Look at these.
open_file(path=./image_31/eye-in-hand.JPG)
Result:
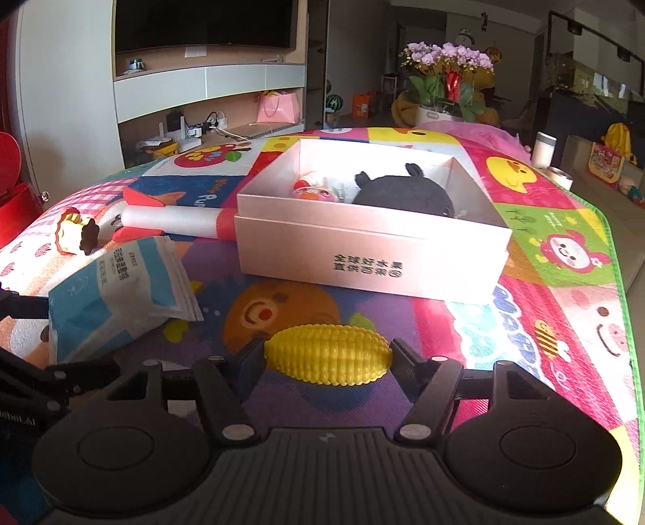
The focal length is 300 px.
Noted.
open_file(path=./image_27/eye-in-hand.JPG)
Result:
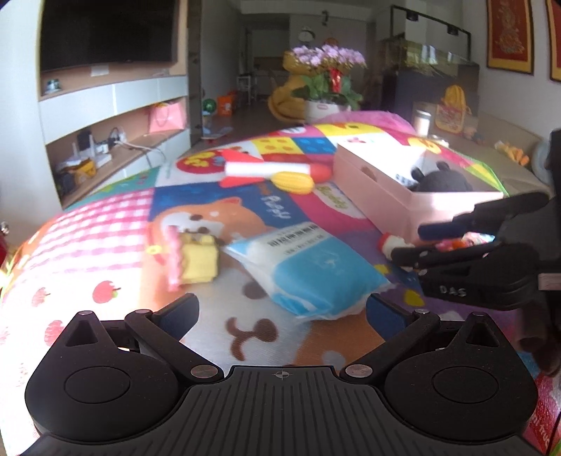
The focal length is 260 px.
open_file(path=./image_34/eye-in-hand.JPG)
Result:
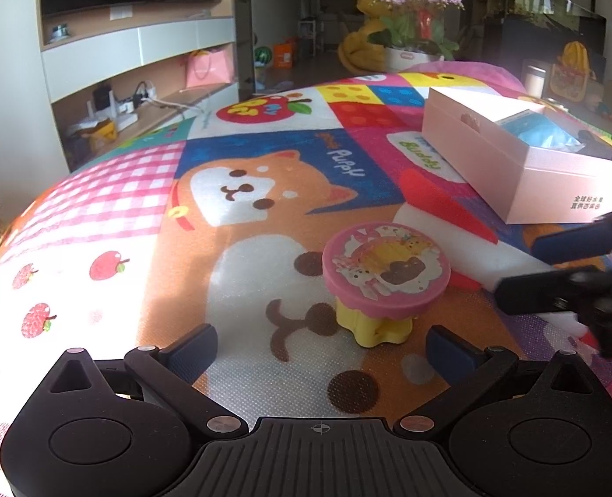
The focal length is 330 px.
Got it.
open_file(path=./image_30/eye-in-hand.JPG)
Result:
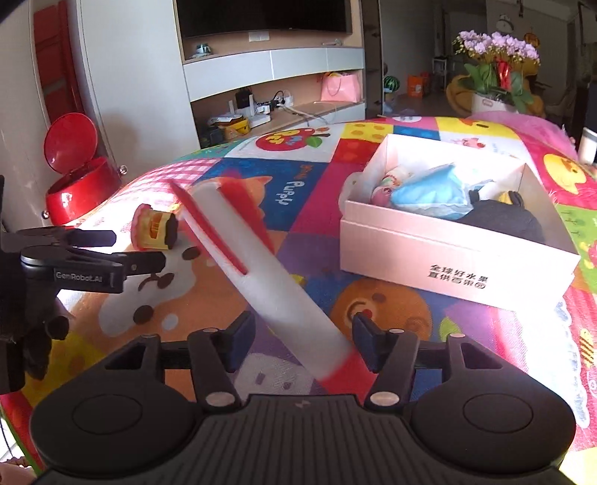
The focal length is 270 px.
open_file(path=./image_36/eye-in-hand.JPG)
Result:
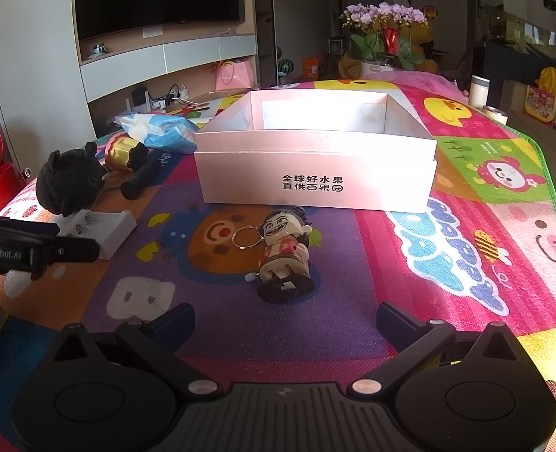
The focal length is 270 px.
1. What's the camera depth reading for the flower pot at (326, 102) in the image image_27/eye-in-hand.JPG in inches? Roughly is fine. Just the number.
49
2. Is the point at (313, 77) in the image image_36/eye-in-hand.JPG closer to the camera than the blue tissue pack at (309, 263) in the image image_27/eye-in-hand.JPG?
no
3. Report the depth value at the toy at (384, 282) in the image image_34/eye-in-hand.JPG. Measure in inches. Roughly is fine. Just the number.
5
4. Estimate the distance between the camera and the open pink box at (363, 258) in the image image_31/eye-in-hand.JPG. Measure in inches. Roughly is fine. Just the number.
8
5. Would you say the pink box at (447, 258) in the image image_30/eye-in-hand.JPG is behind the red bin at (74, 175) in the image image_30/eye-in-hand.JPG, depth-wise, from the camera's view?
no
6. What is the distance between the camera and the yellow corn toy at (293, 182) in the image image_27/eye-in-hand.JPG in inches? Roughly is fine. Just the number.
15
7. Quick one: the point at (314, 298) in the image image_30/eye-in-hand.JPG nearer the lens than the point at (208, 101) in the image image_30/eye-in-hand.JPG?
yes
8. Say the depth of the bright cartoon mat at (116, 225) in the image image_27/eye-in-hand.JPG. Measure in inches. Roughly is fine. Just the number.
11
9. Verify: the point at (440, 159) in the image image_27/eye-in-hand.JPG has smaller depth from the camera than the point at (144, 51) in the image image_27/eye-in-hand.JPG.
yes
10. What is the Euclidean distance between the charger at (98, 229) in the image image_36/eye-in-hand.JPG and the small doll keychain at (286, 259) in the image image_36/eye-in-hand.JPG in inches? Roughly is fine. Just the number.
6
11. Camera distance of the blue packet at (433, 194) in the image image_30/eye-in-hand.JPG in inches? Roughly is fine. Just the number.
8
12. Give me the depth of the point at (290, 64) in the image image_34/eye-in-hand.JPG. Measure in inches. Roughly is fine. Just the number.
152
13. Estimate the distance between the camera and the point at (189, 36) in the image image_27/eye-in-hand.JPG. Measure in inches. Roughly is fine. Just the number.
77
